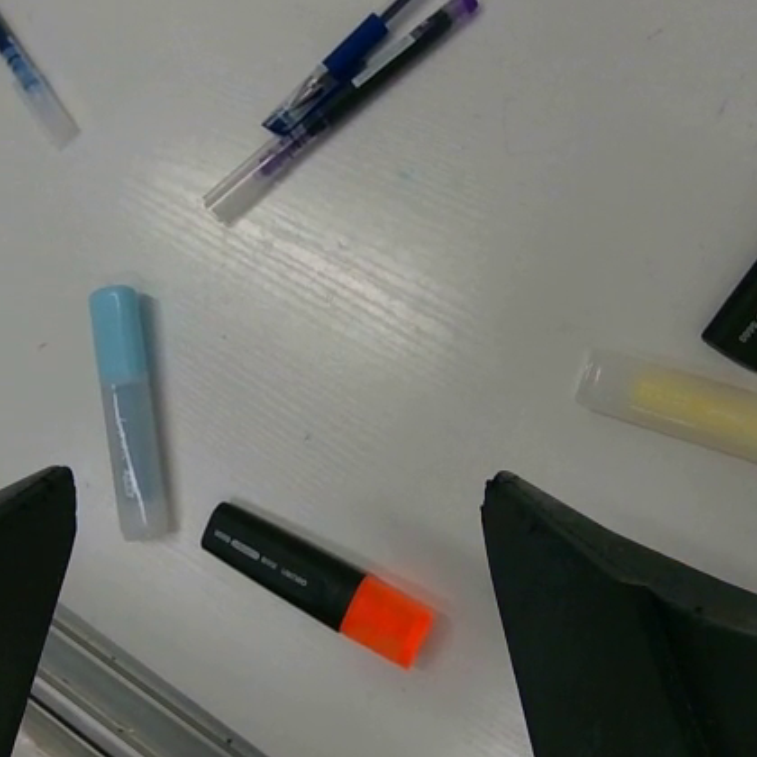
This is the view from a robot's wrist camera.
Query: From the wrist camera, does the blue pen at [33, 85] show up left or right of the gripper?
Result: left
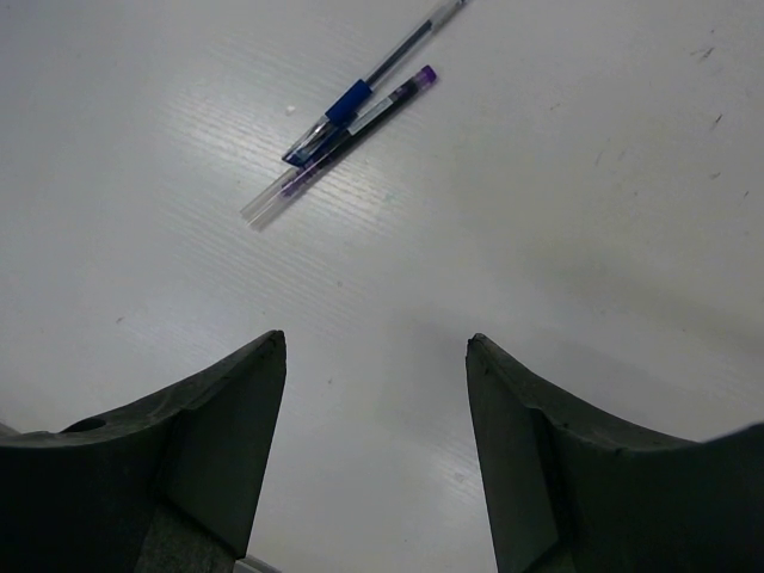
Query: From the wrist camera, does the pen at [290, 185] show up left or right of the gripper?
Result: left
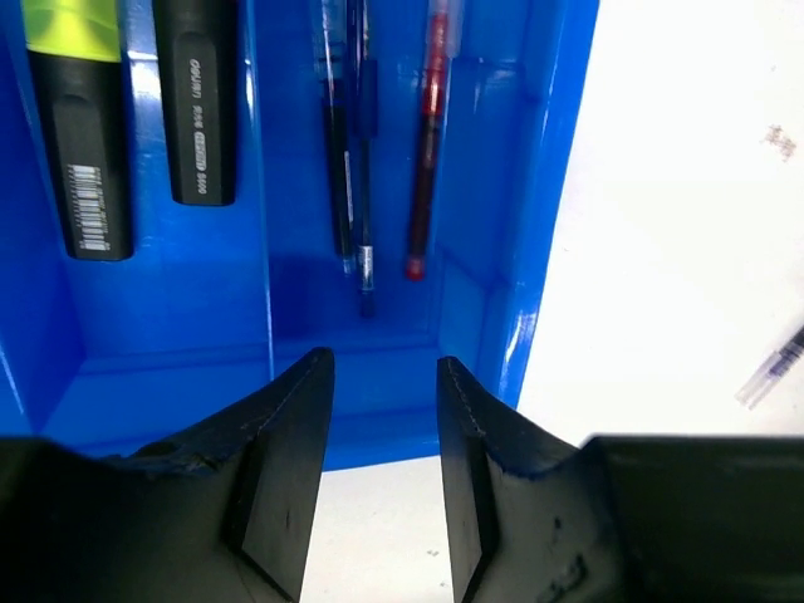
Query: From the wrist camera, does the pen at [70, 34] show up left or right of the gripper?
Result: left
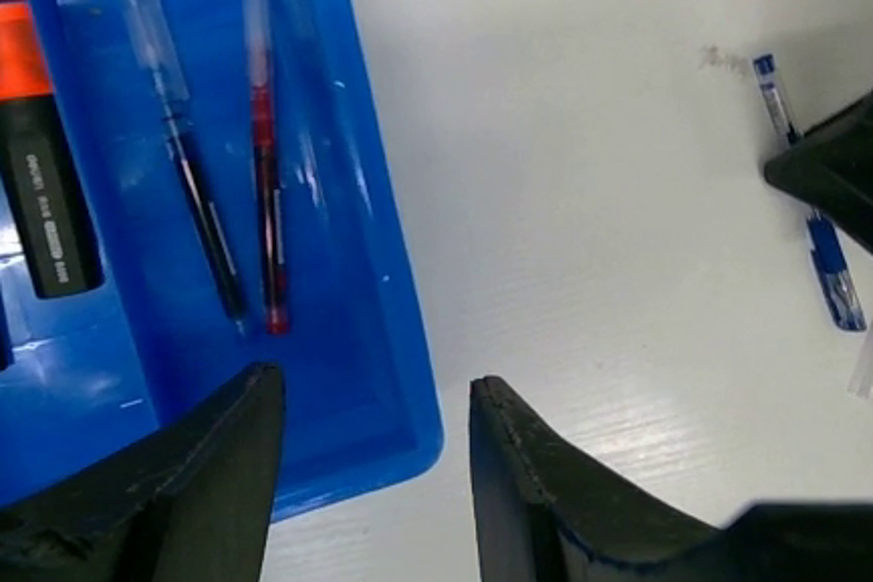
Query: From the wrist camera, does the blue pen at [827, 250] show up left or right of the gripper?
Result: right
